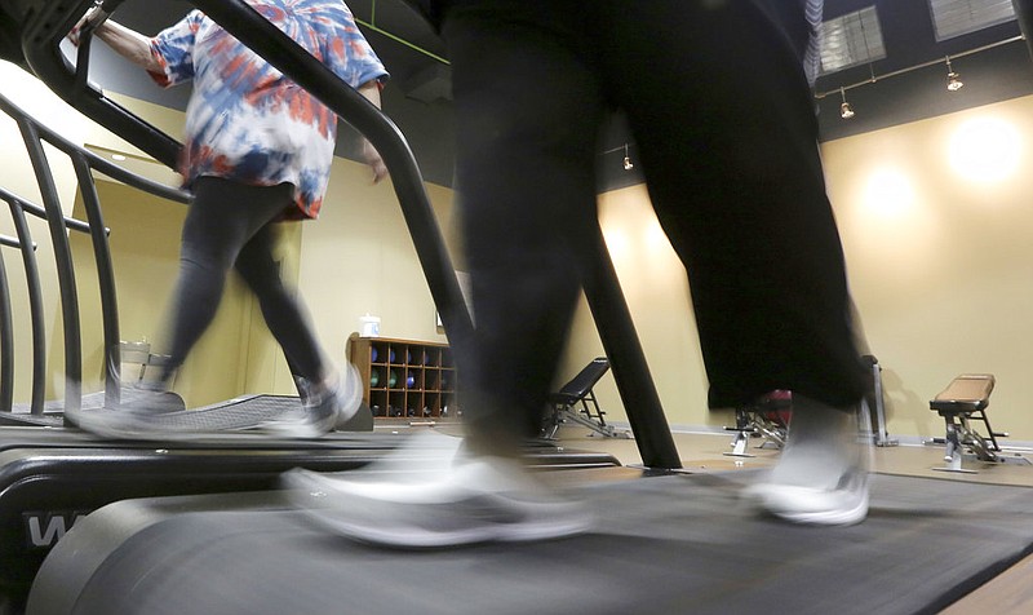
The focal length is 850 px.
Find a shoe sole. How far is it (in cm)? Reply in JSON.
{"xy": [417, 536], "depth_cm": 83.6}
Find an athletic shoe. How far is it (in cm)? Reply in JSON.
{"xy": [438, 504], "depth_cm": 88.0}
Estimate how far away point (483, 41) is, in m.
0.970
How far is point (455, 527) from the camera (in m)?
0.854
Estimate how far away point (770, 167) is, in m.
0.998
